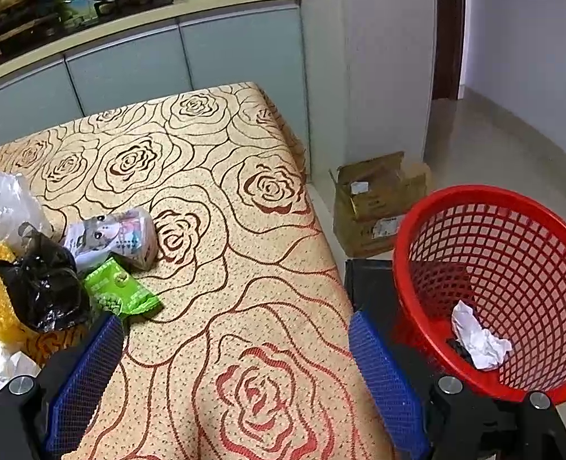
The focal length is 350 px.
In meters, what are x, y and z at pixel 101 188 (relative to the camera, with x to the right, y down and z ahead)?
(-0.183, -0.043, 0.317)

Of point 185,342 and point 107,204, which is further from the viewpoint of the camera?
point 107,204

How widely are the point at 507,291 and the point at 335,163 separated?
33.69 inches

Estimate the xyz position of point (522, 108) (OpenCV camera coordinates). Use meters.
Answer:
(1.468, -0.705, 1.631)

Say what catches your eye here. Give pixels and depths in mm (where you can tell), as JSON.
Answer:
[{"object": "crumpled white paper", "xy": [479, 336], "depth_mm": 321}, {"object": "printed tissue pack", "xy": [115, 240], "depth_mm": 212}, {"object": "black plastic bag", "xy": [42, 279], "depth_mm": 152}, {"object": "red mesh basket", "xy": [505, 290]}, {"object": "cardboard box", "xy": [375, 200], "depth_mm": 992}, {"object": "green wrapper", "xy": [121, 290], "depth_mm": 201}]

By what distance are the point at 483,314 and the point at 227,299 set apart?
0.310m

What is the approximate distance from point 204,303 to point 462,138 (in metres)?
1.860

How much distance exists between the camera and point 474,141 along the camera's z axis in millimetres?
1631

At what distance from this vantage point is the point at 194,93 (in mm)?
474

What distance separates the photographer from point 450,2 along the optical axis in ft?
5.271

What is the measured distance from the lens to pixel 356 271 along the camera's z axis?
1.507 ft

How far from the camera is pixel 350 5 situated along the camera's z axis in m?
0.727

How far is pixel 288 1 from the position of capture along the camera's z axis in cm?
91.1

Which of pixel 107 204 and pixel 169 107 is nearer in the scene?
pixel 107 204

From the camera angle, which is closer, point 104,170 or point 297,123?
point 104,170

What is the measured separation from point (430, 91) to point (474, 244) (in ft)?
2.733

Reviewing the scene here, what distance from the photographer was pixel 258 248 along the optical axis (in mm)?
244

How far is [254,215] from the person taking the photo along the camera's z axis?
269mm
